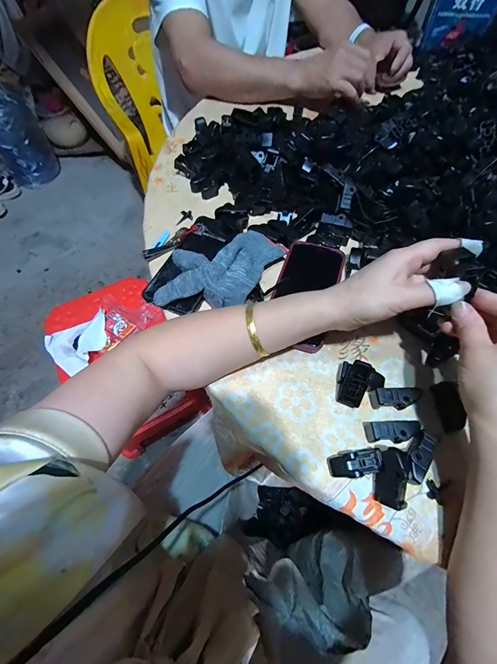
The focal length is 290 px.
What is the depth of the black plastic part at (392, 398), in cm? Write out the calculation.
Opposite edges: (369, 397), (421, 397)
Real size ≈ 5.5 cm
Size in the image = 421 - 369 = 52 px
Depth = focal length * real size / size in the image = 290 * 5.5 / 52 = 30.7 cm
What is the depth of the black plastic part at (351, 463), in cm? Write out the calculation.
Opposite edges: (328, 467), (382, 460)
Real size ≈ 5.3 cm
Size in the image = sqrt((382 - 328)^2 + (467 - 460)^2) = 54 px
Depth = focal length * real size / size in the image = 290 * 5.3 / 54 = 28.5 cm
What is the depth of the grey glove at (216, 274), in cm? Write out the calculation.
Opposite edges: (155, 291), (280, 260)
Real size ≈ 16.7 cm
Size in the image = sqrt((280 - 155)^2 + (291 - 260)^2) = 129 px
Depth = focal length * real size / size in the image = 290 * 16.7 / 129 = 37.5 cm
